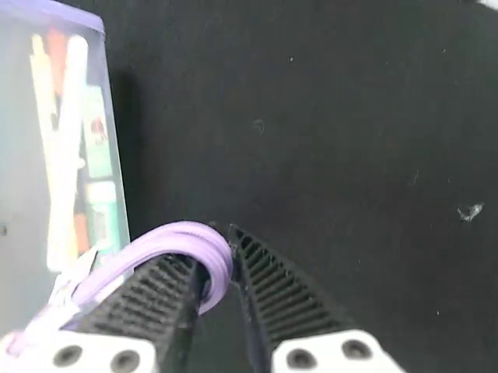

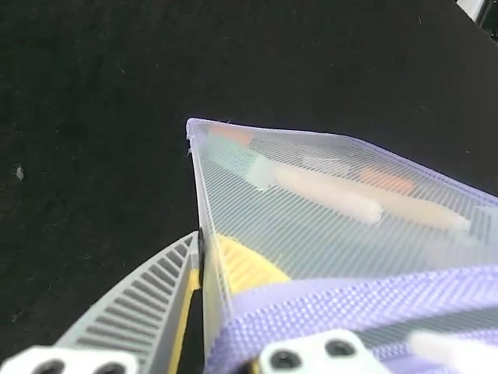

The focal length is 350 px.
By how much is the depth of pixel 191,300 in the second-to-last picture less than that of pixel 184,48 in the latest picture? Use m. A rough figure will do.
0.19
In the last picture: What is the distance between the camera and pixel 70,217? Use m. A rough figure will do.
0.27
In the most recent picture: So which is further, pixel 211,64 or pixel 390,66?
pixel 390,66
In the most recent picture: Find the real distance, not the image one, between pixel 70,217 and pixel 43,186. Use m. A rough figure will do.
0.03
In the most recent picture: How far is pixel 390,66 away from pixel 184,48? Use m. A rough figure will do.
0.20
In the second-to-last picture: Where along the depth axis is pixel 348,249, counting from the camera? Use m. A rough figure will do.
0.28
